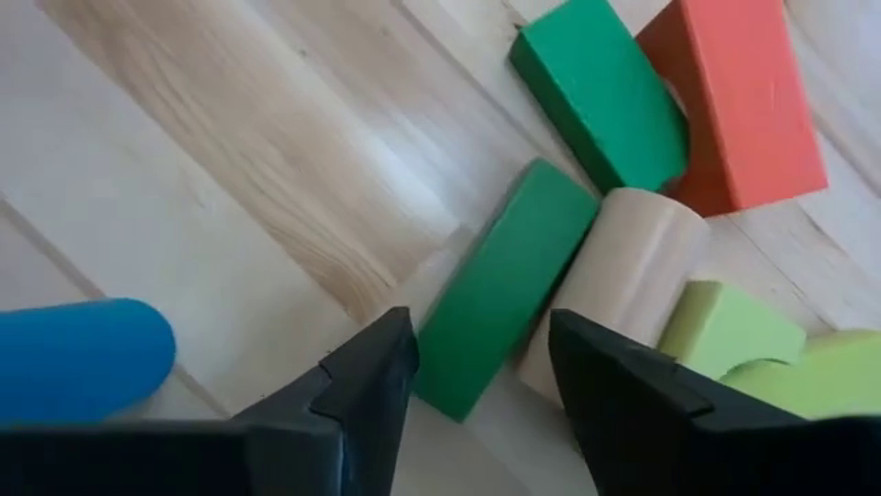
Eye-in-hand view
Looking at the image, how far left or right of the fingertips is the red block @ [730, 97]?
Right 2.3 in.
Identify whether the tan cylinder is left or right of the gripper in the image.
Right.
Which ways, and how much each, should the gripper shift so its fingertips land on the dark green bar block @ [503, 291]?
Right 0.1 in, up 0.1 in and forward 0.5 in.
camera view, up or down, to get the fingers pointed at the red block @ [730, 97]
Up.
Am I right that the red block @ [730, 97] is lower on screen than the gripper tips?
No.
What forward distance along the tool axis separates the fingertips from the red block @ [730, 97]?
0.9 in.
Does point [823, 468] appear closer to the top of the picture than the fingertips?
No.
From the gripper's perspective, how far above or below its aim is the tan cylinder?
Up 0.4 in.
